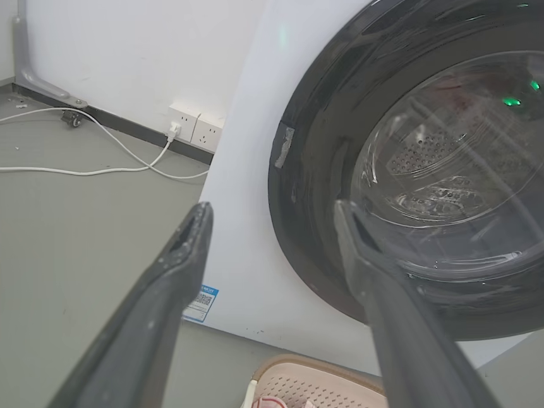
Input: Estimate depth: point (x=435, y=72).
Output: 0.29 m
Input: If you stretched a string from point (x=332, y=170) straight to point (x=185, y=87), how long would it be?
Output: 0.78 m
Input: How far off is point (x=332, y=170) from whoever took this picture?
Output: 0.35 m
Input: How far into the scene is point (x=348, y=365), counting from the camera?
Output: 0.64 m
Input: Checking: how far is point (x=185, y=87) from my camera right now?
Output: 0.97 m
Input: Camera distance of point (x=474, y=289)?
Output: 0.43 m
